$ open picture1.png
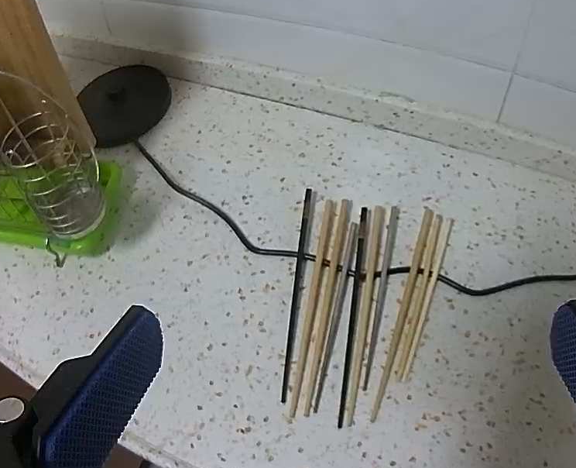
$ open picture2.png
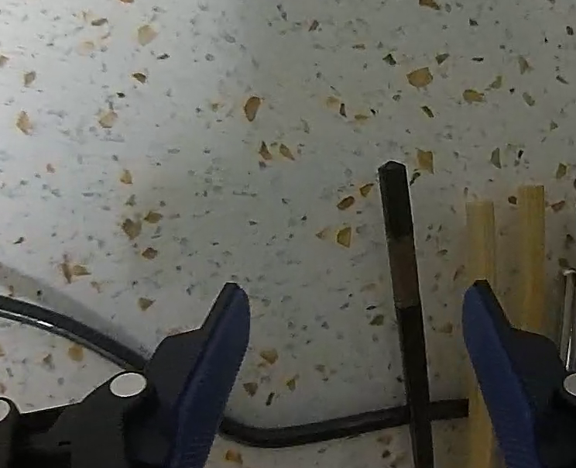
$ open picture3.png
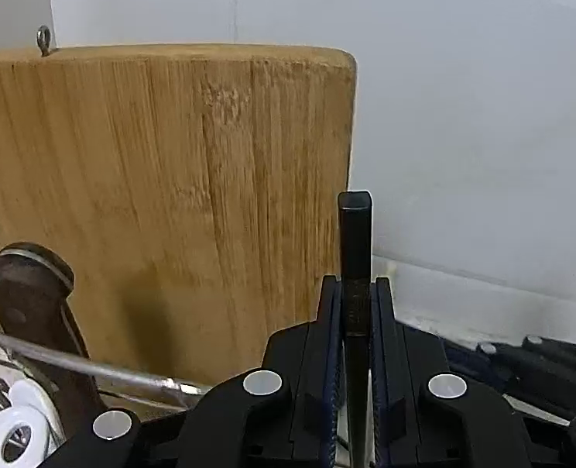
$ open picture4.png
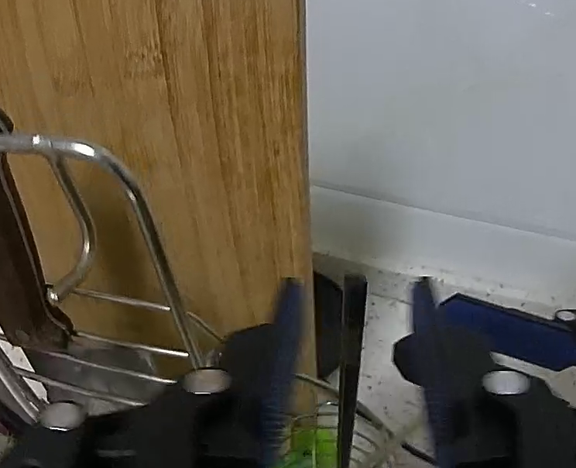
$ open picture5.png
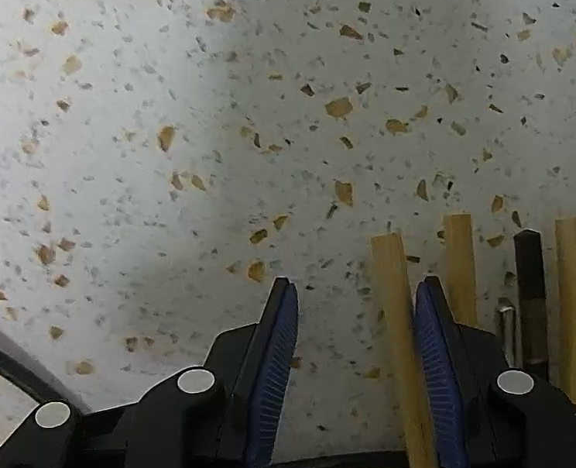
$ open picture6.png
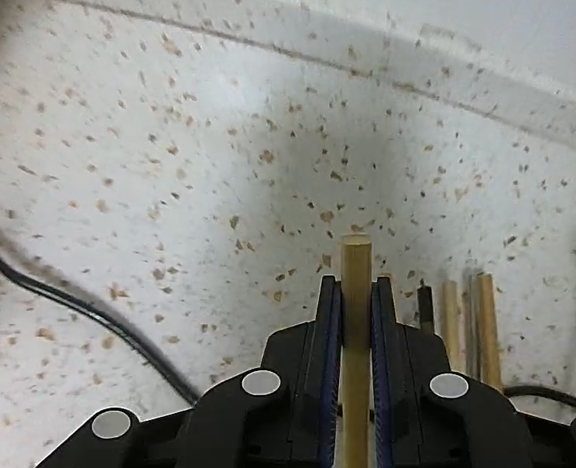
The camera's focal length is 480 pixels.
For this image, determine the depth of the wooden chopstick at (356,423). 5.5 in
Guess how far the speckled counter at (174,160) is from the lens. 10.6 in
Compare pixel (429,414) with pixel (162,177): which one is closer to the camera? pixel (429,414)
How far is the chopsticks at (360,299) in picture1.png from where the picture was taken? 19.1 in
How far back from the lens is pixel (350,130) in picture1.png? 24.0 in
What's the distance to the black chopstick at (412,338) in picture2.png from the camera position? 5.2 in
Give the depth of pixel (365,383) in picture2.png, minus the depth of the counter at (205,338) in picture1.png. -13.1 in
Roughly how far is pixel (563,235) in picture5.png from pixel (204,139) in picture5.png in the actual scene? 4.4 in
